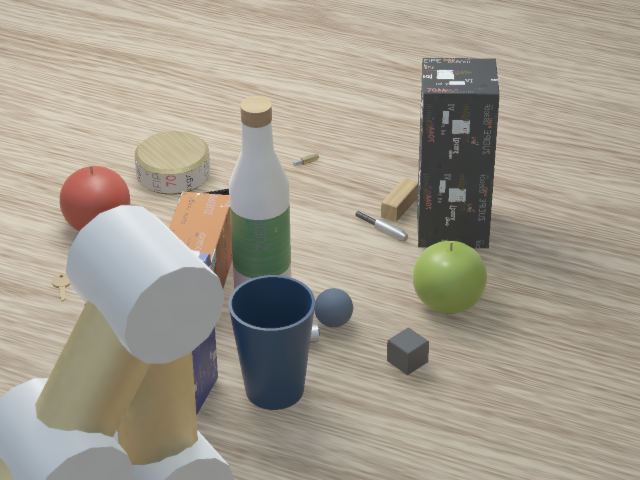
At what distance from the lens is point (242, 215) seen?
159.6cm

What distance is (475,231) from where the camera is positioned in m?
1.73

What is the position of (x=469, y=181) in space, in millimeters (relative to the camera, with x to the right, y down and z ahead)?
(156, -61, 1688)

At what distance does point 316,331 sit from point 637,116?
56.5 cm

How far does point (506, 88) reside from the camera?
6.553 ft

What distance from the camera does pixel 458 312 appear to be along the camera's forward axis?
163.8cm

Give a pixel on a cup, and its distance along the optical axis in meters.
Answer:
(272, 349), 1.485 meters

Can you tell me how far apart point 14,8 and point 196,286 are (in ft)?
3.73

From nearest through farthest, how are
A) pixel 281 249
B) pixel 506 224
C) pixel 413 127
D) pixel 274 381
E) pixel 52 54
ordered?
pixel 274 381 < pixel 281 249 < pixel 506 224 < pixel 413 127 < pixel 52 54

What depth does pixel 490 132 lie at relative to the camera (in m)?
1.65

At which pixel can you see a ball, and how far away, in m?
(333, 307), 1.614 m

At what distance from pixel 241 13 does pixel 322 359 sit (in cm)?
70.0

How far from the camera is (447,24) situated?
6.966ft

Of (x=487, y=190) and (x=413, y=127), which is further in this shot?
(x=413, y=127)

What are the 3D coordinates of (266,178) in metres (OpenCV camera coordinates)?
(-0.052, -0.060, 1.574)

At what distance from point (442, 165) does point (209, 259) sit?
0.31m

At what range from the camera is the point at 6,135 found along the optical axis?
192.3 cm

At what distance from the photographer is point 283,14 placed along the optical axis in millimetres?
2147

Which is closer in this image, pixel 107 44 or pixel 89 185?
pixel 89 185
